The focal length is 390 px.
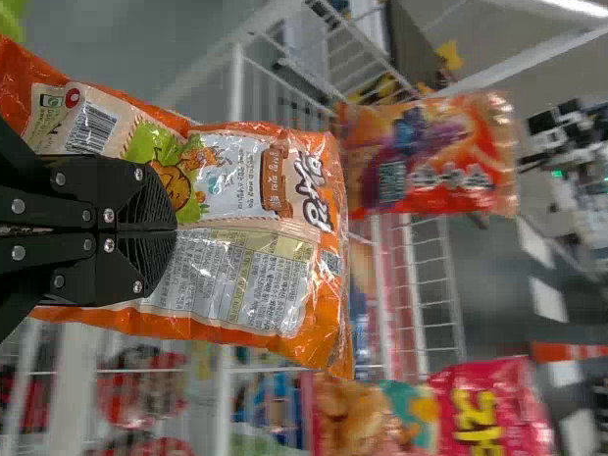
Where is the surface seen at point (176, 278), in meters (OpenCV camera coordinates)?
(-0.060, 0.023, 0.180)

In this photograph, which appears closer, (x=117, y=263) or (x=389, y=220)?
(x=117, y=263)

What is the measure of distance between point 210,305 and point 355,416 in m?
0.245

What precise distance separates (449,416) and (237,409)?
0.264 metres

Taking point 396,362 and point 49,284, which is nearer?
point 49,284

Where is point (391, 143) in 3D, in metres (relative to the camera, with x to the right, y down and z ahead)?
(0.109, -0.105, 0.481)

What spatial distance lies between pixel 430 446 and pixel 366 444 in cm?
5.8

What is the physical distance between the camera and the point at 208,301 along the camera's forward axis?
182 millimetres

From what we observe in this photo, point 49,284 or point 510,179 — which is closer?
point 49,284

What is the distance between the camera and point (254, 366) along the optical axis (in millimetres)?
493

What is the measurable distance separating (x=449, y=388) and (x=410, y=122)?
0.307 metres

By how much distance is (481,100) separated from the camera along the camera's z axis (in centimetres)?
46.8

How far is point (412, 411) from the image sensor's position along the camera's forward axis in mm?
356

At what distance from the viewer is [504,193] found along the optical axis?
0.446 meters

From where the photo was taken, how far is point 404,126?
47.9cm

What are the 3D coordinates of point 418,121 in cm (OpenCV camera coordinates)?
(14.1, -13.2, 47.5)

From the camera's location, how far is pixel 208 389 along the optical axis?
0.547m

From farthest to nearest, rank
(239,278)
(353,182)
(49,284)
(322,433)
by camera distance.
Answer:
(353,182)
(322,433)
(239,278)
(49,284)

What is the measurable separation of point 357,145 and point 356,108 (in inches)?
2.07

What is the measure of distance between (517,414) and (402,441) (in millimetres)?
122

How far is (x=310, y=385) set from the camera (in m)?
0.390

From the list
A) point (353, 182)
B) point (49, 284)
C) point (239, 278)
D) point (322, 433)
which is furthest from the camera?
point (353, 182)

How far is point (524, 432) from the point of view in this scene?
1.198ft
